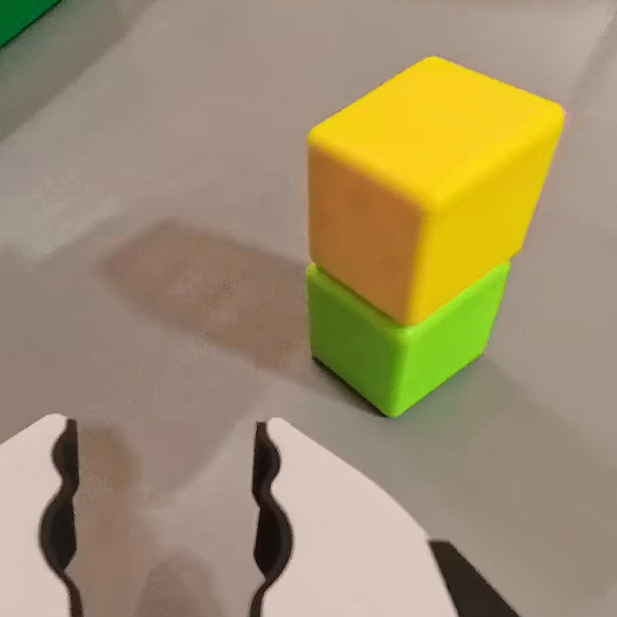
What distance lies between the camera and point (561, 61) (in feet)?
1.109

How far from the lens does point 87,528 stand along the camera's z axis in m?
0.181

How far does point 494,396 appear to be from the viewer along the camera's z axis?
213mm

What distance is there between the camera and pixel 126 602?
164 millimetres

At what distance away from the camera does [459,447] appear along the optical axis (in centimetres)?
19.9

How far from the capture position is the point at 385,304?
17.8 centimetres

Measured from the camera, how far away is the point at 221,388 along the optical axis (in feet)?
0.719

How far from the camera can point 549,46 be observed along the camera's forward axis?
0.347 metres
